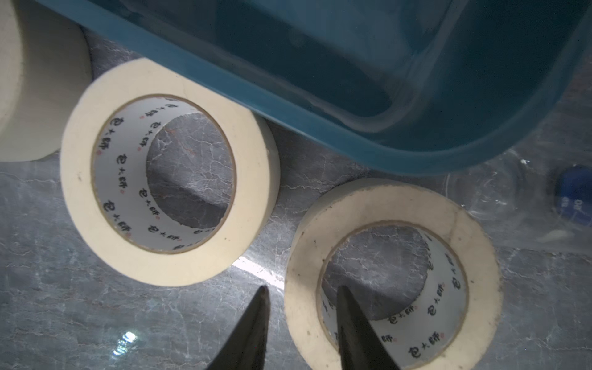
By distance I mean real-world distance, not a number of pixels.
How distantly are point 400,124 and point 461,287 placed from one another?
93 millimetres

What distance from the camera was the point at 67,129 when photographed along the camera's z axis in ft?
0.364

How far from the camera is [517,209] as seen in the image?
0.464 ft

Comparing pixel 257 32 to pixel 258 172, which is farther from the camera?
pixel 257 32

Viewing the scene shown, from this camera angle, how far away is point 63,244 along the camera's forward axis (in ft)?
0.509

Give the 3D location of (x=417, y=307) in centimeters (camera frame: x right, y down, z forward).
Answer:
(8.0, 8.1, 14.3)

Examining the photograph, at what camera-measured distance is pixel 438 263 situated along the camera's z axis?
0.438ft

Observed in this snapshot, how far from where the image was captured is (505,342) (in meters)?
0.149

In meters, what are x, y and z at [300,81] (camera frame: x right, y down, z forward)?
(0.000, -0.060, 0.136)

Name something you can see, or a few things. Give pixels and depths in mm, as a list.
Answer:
- placed roll [394, 202]: 107 mm

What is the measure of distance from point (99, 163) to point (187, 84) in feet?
0.217

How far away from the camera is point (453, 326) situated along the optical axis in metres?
0.115

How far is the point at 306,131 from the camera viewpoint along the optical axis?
0.071 m

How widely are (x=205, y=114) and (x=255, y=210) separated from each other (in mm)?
53

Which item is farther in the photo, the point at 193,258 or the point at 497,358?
the point at 497,358

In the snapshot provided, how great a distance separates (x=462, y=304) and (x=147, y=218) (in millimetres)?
192

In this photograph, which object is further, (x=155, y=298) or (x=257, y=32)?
(x=155, y=298)

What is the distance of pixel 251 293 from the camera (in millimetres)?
152
